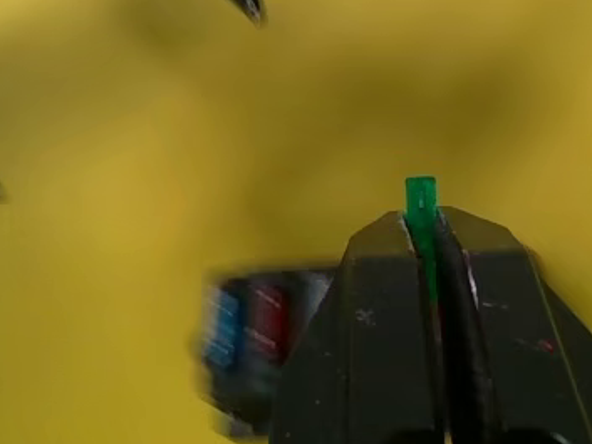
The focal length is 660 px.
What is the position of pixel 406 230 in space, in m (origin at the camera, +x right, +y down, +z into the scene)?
(0.015, 0.001, 0.086)

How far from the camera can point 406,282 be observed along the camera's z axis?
71 mm

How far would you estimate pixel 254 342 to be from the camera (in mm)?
156

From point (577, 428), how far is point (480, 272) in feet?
0.063

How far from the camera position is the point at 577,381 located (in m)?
0.062

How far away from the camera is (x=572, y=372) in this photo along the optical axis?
0.063 m

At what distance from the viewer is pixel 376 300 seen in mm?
69

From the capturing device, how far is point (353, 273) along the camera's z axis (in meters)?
0.072

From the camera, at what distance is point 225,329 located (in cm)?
15.9

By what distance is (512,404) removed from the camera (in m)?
0.061

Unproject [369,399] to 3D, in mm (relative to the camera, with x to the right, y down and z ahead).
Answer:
(7, 16, 61)

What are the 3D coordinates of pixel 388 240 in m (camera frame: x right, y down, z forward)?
(0.011, 0.002, 0.081)

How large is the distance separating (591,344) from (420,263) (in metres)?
0.020

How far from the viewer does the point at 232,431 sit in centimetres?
16.1
